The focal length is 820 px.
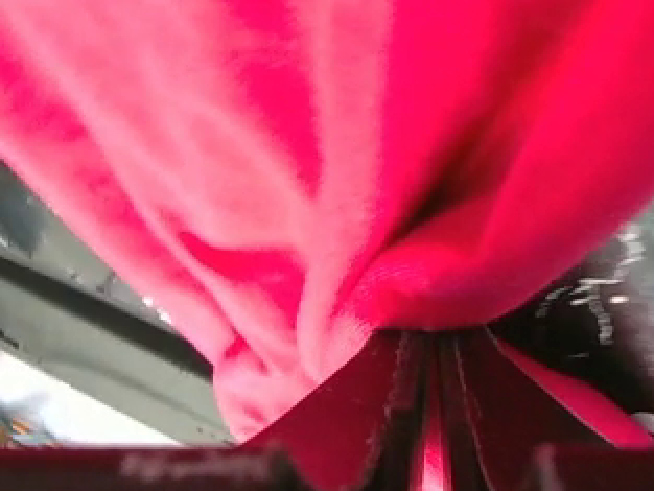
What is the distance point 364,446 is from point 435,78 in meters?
0.053

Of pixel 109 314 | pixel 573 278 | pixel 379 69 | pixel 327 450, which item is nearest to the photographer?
pixel 327 450

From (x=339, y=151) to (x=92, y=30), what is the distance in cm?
5.6

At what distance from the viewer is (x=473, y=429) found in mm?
83

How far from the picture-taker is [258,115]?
139 mm

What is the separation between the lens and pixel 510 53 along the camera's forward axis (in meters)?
0.104

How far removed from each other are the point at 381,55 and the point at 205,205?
0.070 metres

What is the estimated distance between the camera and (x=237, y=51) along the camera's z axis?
0.431 ft

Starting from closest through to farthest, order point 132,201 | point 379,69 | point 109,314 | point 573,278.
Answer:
point 379,69 < point 573,278 < point 132,201 < point 109,314

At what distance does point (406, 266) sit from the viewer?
0.403ft

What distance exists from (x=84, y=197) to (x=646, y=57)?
14.5 centimetres

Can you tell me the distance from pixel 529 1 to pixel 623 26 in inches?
0.49

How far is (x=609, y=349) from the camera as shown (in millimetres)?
158

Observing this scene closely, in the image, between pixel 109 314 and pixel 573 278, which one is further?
pixel 109 314

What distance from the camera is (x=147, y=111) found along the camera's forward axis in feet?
0.527

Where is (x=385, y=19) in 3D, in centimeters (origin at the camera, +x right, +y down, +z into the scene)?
(0.8, -3.0, 10.8)

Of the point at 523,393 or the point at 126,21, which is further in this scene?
the point at 126,21

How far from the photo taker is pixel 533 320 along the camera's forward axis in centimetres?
16.4

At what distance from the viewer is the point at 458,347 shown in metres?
0.113

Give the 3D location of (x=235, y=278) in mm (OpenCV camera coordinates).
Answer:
(-19, 7, 183)

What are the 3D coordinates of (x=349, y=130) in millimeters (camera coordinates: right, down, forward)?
(4, -18, 126)

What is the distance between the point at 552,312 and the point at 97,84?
0.325 feet

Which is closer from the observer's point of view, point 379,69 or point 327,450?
point 327,450
